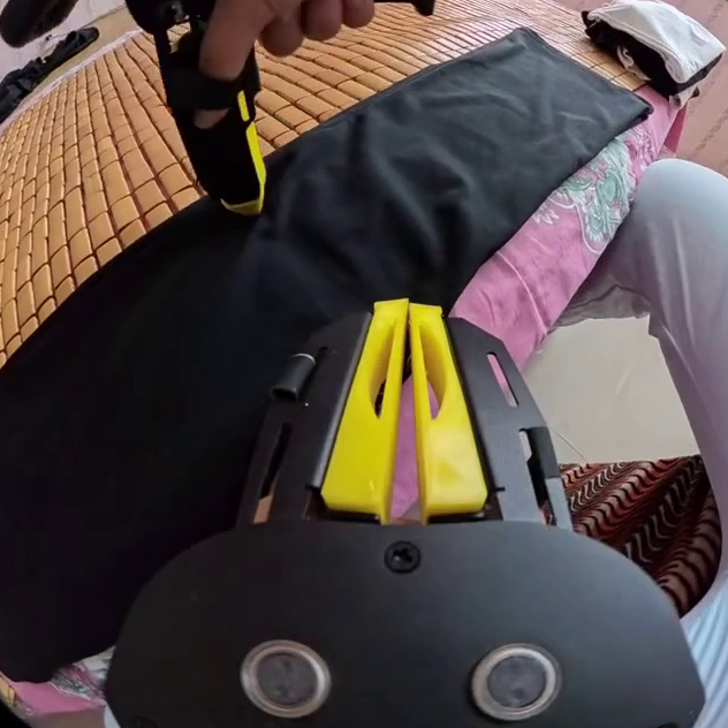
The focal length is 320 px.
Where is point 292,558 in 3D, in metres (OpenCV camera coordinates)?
(-0.014, 0.035, 0.054)

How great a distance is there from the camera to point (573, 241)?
0.673ft

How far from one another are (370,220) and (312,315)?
69mm

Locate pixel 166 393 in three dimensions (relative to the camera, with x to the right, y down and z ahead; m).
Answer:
(-0.099, 0.018, 0.149)

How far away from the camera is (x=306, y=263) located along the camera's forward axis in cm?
17.7

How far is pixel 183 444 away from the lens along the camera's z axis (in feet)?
0.468

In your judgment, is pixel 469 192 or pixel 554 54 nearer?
pixel 469 192

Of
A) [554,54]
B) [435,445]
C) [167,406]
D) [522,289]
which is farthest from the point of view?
[554,54]

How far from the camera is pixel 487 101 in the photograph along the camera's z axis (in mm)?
219

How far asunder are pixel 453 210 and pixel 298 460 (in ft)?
0.580

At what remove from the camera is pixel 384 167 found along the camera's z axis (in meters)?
0.194

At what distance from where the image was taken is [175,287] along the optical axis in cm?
16.9

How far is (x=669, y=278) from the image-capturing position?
19.7cm

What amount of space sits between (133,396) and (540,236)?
27.0 centimetres

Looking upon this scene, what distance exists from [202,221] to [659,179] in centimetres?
43.0

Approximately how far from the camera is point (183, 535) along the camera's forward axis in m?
0.130

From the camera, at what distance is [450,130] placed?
0.205 meters

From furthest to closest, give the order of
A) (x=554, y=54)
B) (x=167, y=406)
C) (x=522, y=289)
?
(x=554, y=54)
(x=522, y=289)
(x=167, y=406)

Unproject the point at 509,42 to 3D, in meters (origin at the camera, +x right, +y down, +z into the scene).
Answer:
(0.186, -0.436, 0.265)

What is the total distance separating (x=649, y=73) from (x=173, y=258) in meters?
0.753

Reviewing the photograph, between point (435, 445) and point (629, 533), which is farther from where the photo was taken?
point (629, 533)

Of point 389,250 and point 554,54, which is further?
point 554,54
